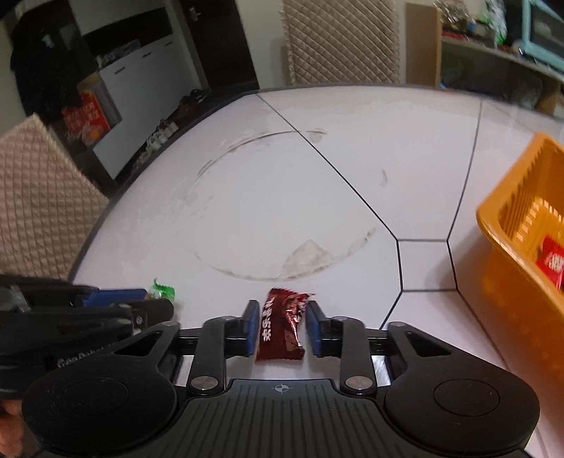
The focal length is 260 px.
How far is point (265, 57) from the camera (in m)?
1.036
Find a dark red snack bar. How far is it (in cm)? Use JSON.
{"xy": [282, 326], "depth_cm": 14.7}
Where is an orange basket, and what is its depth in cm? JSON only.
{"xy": [508, 226], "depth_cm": 14.0}
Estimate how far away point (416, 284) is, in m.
0.169
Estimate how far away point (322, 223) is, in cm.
21.8
